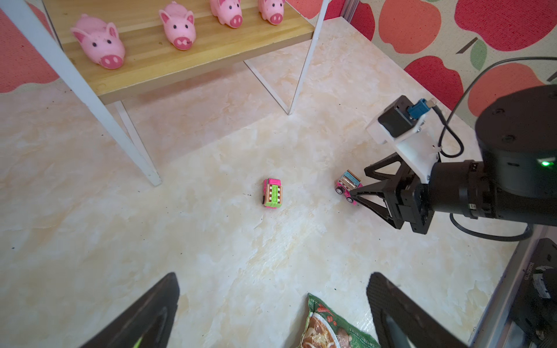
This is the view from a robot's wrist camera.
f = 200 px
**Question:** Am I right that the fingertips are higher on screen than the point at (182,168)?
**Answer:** No.

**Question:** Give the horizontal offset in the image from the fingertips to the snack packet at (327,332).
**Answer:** The lateral offset of the snack packet at (327,332) from the gripper fingertips is 2.7 inches to the right.

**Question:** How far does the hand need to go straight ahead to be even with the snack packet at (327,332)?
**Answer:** To be level with the snack packet at (327,332), the gripper must still advance 2.8 inches.

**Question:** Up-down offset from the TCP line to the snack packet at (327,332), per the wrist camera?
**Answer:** From the hand camera's perspective, the snack packet at (327,332) is offset from the gripper centerline by 7.6 inches down.

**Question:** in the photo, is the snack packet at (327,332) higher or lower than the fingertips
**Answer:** In the photo, the snack packet at (327,332) appears lower than the fingertips.

